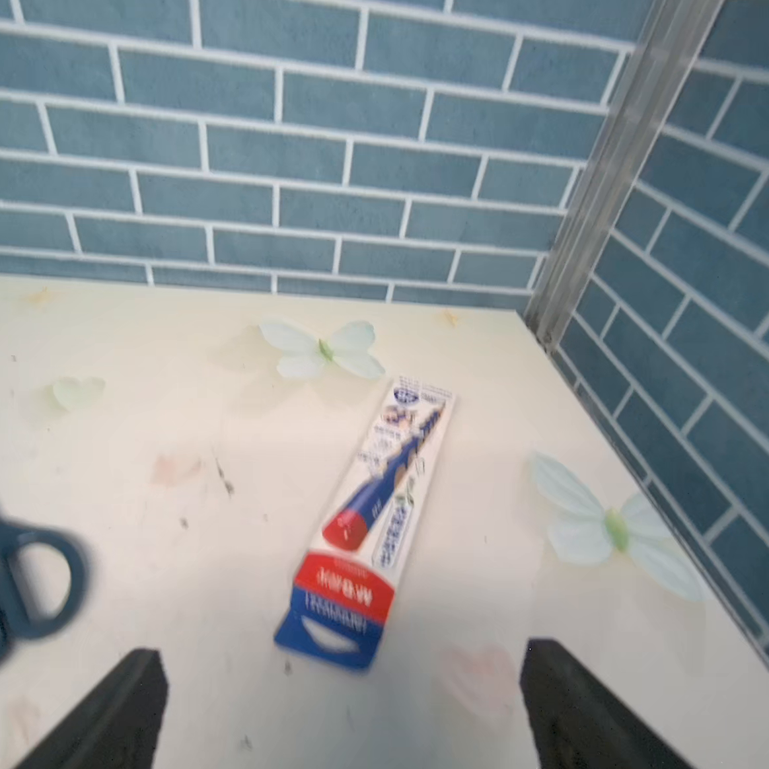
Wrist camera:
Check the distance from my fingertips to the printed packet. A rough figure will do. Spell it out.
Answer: thirteen centimetres
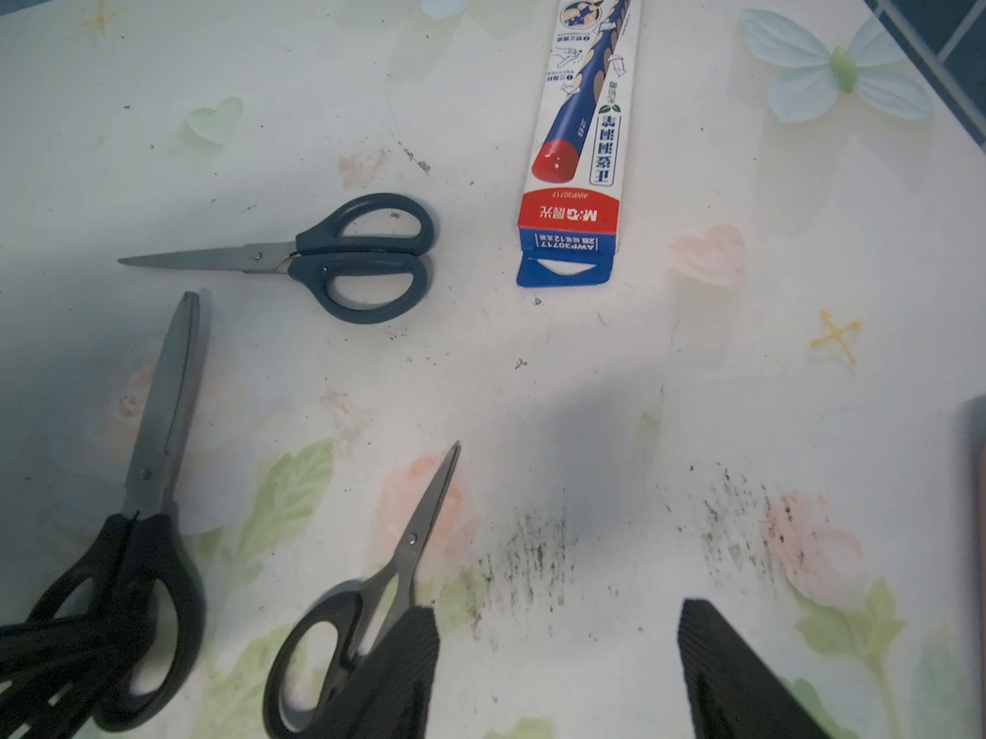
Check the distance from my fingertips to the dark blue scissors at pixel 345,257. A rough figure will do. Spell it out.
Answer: nineteen centimetres
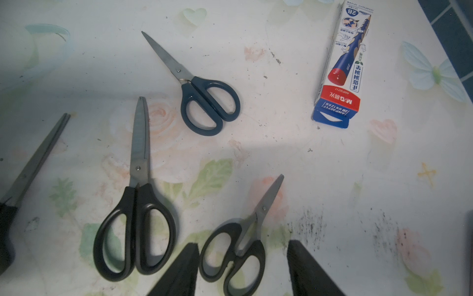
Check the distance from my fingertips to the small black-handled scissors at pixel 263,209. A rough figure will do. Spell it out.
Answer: eight centimetres
